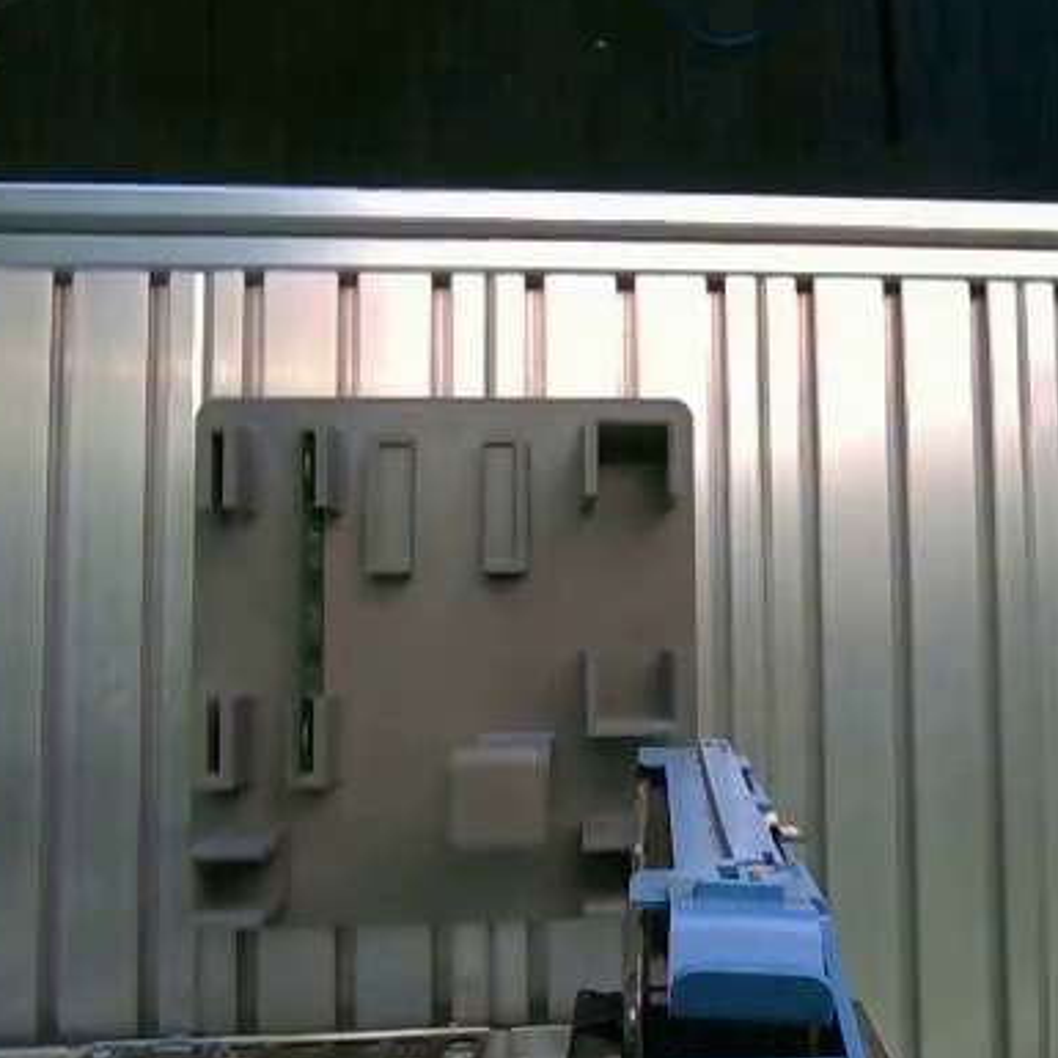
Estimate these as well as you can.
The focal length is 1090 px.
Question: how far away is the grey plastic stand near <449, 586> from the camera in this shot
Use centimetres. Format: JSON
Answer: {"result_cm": 45}

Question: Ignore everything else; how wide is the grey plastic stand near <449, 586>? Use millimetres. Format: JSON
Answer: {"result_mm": 202}

